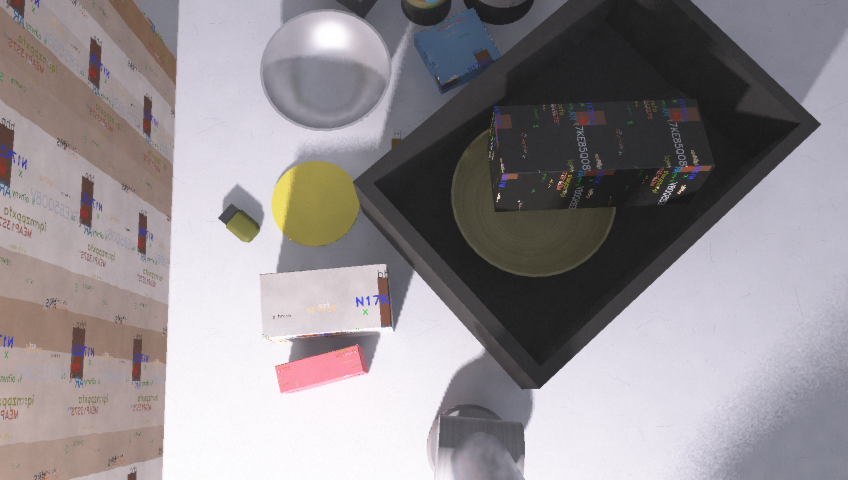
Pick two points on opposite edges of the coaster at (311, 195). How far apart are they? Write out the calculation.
Physical size ≈ 9.8 cm
Endpoints: (302, 163), (326, 244)
Size in pixels = √((326 − 302)² + (244 − 163)²) = 84 px
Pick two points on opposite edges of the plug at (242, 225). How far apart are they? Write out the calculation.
Physical size ≈ 4.4 cm
Endpoints: (225, 211), (254, 236)
Size in pixels = √((254 − 225)² + (236 − 211)²) = 38 px
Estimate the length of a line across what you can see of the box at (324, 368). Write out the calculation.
Physical size ≈ 8.6 cm
Endpoints: (278, 381), (364, 358)
Size in pixels = √((364 − 278)² + (381 − 358)²) = 89 px
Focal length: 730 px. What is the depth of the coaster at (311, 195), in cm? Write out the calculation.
Depth = focal length × physical size ÷ size in pixels = 730 × 9.8 ÷ 84 = 85.2 cm
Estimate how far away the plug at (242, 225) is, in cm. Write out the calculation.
Depth = focal length × physical size ÷ size in pixels = 730 × 4.4 ÷ 38 = 84.5 cm
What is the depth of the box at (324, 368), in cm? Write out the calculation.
Depth = focal length × physical size ÷ size in pixels = 730 × 8.6 ÷ 89 = 70.5 cm
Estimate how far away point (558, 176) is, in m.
0.683
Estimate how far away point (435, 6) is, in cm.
82.2
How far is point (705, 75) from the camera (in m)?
0.781
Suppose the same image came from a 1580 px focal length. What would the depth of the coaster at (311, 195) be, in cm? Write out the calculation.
Depth = focal length × physical size ÷ size in pixels = 1580 × 9.8 ÷ 84 = 184.3 cm
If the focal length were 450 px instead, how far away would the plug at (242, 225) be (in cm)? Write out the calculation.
Depth = focal length × physical size ÷ size in pixels = 450 × 4.4 ÷ 38 = 52.1 cm
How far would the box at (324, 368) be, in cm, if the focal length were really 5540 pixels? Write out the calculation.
Depth = focal length × physical size ÷ size in pixels = 5540 × 8.6 ÷ 89 = 535.3 cm
